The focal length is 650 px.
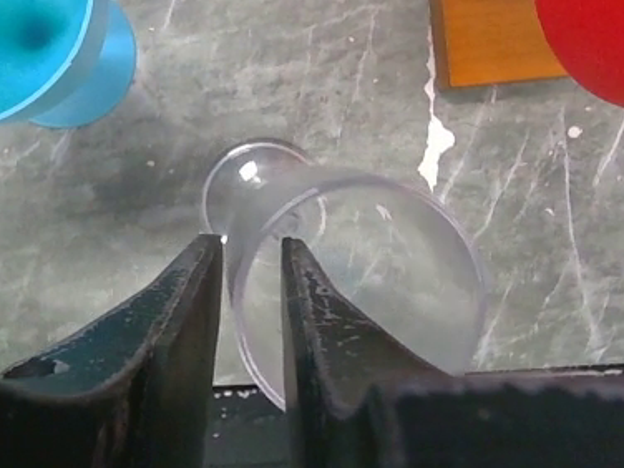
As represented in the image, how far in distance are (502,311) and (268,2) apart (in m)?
0.21

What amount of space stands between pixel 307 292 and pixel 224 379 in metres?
0.25

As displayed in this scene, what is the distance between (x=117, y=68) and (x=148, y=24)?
3.9 centimetres

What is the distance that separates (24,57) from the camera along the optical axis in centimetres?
25.1

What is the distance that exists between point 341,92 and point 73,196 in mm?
148

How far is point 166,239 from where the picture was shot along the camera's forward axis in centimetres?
33.2

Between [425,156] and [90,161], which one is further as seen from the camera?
[425,156]

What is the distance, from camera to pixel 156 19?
317 millimetres

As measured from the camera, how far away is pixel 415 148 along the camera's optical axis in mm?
351

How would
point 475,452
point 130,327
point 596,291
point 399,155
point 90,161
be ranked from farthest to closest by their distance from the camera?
point 596,291
point 399,155
point 90,161
point 130,327
point 475,452

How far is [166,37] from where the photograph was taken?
31.9 centimetres

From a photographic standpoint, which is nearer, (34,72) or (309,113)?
(34,72)

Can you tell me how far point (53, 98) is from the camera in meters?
0.17

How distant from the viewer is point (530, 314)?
1.233 ft

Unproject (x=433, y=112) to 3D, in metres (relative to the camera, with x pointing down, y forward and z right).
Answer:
(-0.066, 0.350, 0.065)

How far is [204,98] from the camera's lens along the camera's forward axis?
32.6cm

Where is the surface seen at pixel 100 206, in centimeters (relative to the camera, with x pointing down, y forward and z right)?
(-1.4, 32.4, -10.7)

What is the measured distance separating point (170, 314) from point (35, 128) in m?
0.25

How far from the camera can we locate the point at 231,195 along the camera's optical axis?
336mm

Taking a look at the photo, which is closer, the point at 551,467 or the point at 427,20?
the point at 551,467

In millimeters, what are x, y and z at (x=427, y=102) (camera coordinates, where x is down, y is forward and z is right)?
(-71, 349, 62)

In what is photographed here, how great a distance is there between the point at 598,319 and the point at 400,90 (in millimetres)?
175

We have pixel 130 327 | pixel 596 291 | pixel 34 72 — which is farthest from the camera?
pixel 596 291
